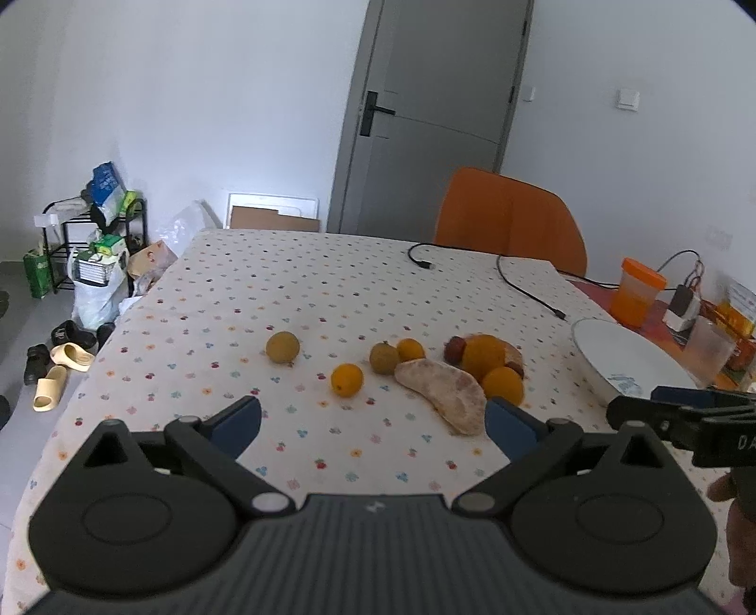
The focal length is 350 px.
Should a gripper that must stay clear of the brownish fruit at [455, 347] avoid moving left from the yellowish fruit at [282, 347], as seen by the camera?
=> no
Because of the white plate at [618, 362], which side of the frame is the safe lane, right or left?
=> left
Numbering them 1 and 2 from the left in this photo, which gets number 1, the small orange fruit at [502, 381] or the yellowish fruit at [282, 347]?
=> the yellowish fruit
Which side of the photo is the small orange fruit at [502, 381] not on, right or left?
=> left
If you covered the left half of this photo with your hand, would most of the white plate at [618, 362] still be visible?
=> yes
